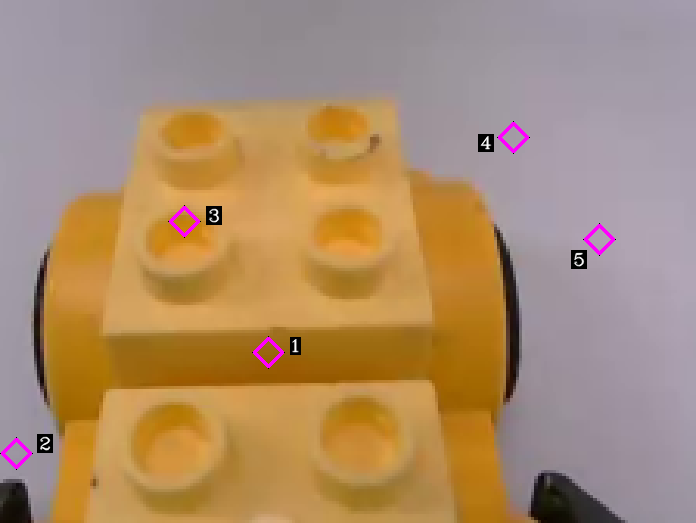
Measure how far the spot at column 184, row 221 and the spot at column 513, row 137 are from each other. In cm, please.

8.8 cm

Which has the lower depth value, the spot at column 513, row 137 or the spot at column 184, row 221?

the spot at column 184, row 221

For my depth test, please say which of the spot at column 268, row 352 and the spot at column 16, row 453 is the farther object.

the spot at column 16, row 453

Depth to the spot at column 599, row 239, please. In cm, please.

13.5 cm

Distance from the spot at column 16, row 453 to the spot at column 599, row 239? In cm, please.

10.1 cm

